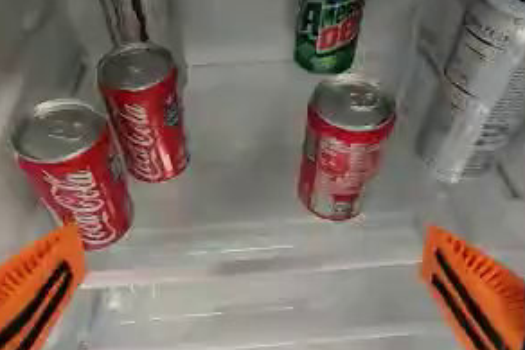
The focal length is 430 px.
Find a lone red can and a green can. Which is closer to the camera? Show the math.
Lone red can: pixel (347, 151), depth ≈ 27.5 cm
Green can: pixel (329, 9), depth ≈ 39.8 cm
Comparison: 27.5 < 39.8
Closer: lone red can
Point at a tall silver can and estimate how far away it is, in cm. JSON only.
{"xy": [498, 79], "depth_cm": 27.9}
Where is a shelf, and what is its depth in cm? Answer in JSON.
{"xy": [236, 209], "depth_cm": 56.4}
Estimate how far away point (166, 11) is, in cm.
36.9
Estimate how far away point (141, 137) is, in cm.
32.1
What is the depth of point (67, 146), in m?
0.254
